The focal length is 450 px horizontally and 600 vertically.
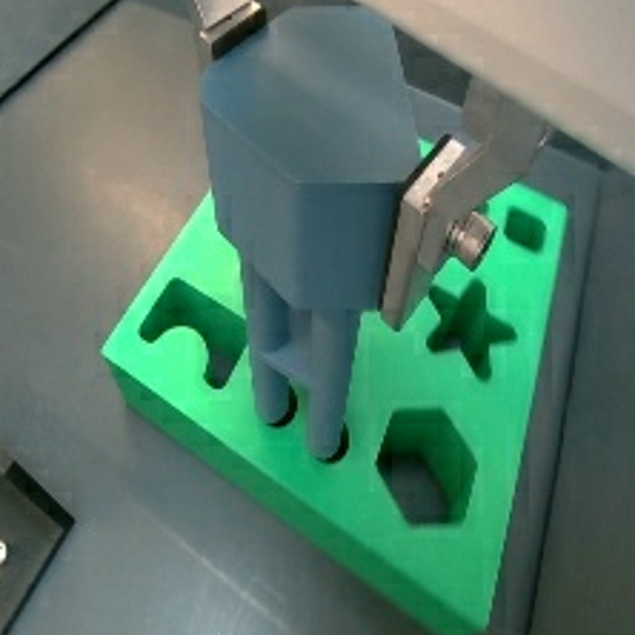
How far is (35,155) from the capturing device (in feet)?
1.277

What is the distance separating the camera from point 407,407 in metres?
0.248

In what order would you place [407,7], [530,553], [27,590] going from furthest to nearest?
1. [530,553]
2. [27,590]
3. [407,7]

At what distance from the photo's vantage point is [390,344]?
26.4 centimetres

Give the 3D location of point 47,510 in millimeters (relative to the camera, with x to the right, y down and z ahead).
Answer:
(-145, 78, 232)

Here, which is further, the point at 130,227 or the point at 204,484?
the point at 130,227

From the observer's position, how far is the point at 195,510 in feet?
0.874

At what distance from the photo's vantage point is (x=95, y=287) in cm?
33.1

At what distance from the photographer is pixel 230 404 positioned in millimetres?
242

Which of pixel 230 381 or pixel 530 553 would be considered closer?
pixel 230 381

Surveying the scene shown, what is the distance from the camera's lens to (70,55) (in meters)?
0.456

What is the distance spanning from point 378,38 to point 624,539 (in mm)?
222

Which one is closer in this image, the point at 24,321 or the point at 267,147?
the point at 267,147

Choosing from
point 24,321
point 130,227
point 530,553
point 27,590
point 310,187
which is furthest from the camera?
point 130,227

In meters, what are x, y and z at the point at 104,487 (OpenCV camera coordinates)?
(-0.132, 0.079, 0.268)

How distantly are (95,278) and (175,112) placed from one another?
0.522 feet

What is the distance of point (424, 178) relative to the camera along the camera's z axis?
0.349 feet

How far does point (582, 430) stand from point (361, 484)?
0.152 m

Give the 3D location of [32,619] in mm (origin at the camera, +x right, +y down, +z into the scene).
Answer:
(-156, 124, 236)

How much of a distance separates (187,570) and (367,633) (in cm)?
10.4

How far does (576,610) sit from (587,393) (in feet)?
0.345

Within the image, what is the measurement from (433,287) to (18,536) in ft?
0.896

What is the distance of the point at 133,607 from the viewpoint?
9.52 inches
